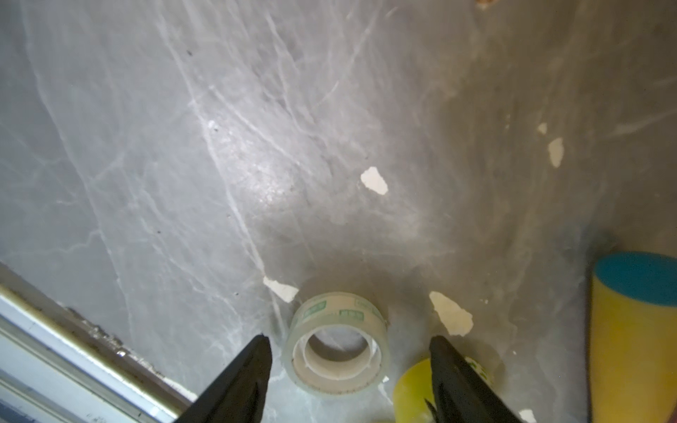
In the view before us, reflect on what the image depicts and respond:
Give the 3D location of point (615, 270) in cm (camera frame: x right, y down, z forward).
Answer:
(9.3, 1.9, 8.1)

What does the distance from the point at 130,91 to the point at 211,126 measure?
25 mm

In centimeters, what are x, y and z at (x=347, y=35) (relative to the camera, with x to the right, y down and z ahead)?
(0.0, -4.7, 6.8)

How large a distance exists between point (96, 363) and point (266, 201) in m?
0.109

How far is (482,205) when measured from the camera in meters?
0.084

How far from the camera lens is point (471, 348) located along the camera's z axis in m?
0.105

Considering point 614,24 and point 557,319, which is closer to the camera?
point 614,24

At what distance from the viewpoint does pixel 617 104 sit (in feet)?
0.239

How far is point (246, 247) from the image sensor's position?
0.089 m

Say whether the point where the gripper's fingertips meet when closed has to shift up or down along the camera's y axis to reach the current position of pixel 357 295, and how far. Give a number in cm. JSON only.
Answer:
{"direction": "up", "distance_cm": 2.0}

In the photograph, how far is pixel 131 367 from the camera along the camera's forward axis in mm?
110

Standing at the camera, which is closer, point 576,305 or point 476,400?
point 476,400

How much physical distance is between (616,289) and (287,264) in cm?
11.1

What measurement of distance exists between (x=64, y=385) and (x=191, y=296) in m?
0.079

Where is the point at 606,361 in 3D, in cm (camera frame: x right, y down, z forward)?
(9.7, 5.2, 8.9)

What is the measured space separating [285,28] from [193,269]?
0.085 meters

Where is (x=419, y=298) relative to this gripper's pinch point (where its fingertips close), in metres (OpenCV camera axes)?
(0.029, -0.018, 0.001)

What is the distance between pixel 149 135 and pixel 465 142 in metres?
0.102

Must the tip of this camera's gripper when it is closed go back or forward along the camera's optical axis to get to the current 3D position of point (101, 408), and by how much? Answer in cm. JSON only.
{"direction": "forward", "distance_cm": 1.9}

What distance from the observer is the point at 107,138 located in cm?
7.7

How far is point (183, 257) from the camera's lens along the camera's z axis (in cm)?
9.1

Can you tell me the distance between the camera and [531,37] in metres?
0.067

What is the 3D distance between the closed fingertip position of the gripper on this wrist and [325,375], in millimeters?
15

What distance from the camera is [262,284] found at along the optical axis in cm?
9.5

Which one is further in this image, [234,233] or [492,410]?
[234,233]
